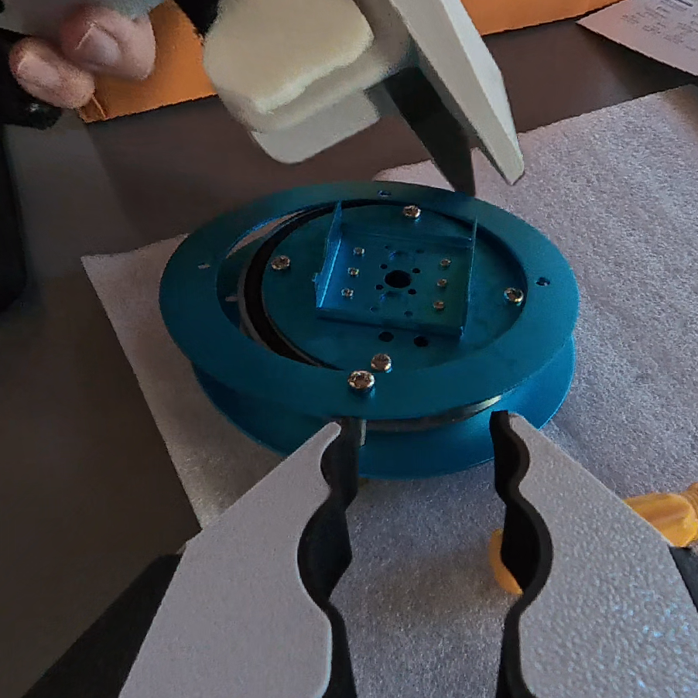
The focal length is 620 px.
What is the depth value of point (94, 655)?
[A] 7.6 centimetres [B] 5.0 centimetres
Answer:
A
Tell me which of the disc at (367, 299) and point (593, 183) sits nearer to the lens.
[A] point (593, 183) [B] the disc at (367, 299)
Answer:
B
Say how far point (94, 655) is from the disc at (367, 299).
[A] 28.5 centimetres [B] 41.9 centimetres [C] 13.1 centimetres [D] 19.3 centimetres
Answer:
C
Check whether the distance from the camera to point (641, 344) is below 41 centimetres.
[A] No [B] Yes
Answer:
B
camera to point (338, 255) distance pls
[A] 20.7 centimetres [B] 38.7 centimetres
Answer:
A
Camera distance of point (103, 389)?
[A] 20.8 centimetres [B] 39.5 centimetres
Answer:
A
